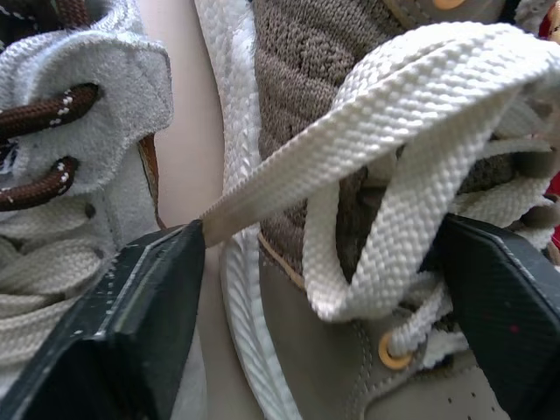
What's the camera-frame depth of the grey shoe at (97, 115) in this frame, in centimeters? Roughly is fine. I'd say 7 centimeters.
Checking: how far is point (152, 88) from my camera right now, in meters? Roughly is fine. That's 0.08 meters.
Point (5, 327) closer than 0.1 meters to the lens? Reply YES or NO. YES
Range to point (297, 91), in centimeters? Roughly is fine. I'd estimate 9 centimeters.
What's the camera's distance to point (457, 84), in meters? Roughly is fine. 0.06 meters or so.
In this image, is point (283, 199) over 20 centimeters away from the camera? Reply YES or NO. NO
